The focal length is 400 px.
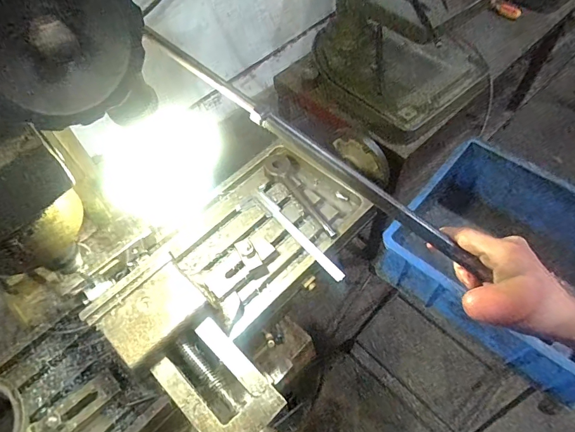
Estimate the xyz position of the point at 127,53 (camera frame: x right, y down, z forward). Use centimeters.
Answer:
(-10.2, -10.3, 25.7)

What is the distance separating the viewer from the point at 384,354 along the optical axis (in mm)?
1364

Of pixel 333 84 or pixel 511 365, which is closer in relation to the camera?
pixel 511 365

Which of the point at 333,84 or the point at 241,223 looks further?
the point at 333,84

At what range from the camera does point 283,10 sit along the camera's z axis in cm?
183.7

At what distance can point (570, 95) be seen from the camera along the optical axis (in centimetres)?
215.6

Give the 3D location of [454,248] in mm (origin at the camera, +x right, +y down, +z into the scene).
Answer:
(155, 31, 376)

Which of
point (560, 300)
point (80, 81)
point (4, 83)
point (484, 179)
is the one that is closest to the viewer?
point (4, 83)

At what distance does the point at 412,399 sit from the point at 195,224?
1.01 m

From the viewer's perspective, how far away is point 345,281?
148.4 centimetres

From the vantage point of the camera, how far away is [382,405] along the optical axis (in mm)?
1305

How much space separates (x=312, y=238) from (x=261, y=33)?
4.809 feet

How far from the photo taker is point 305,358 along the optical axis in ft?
2.88

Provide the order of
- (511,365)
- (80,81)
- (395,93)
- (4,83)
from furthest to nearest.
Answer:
1. (395,93)
2. (511,365)
3. (80,81)
4. (4,83)

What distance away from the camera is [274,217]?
0.70m

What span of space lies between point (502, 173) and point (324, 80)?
0.57 metres

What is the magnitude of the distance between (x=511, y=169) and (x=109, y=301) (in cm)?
72.9

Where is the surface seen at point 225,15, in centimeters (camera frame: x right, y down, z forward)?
(-25.6, -82.2, 166.9)

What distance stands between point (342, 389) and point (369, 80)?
38.23 inches

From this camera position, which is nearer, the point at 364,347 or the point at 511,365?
the point at 511,365

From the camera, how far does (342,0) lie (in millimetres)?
1136

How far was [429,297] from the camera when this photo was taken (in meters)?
0.74

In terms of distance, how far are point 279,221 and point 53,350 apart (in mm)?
407
